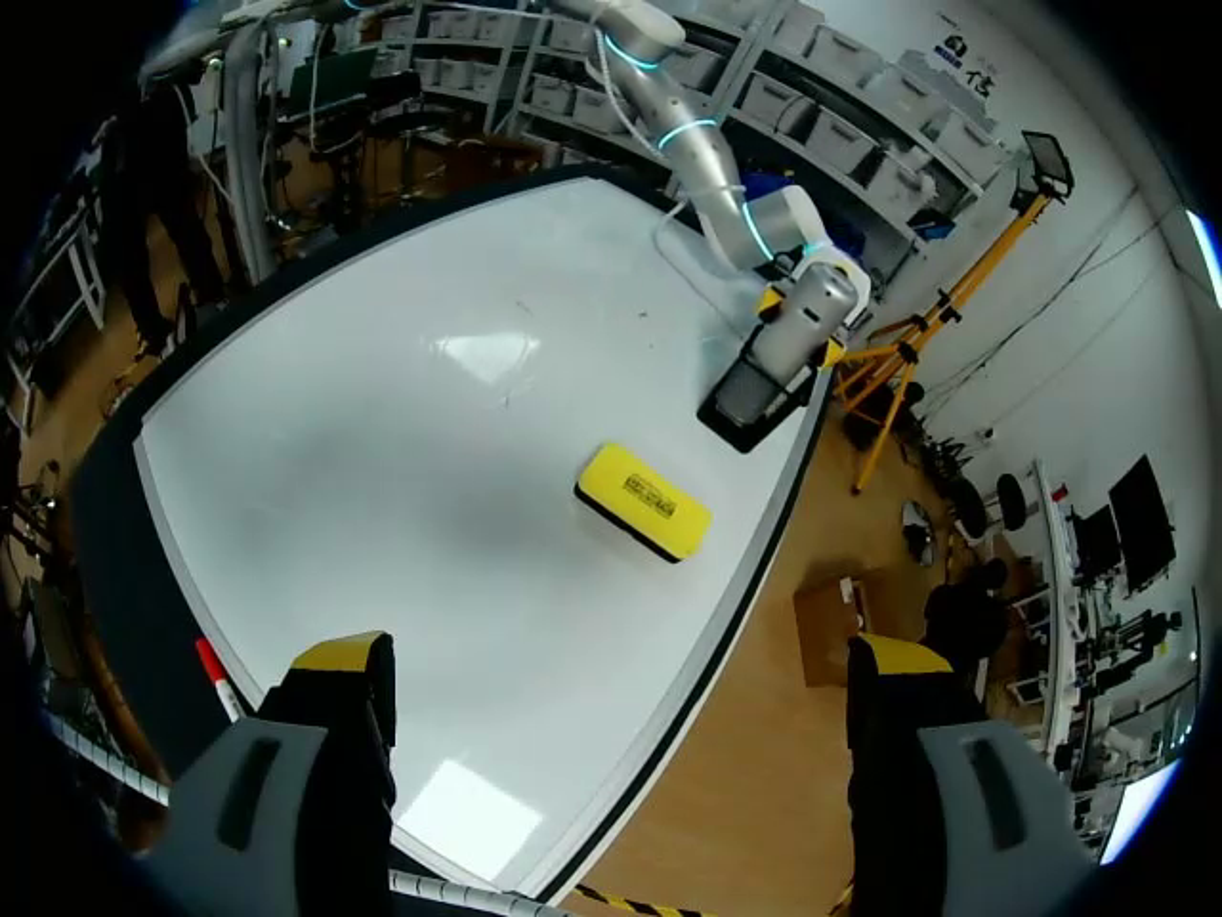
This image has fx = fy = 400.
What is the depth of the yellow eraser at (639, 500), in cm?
32.3
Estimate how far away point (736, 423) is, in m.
0.410
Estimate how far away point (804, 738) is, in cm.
102.3
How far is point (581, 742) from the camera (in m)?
0.237
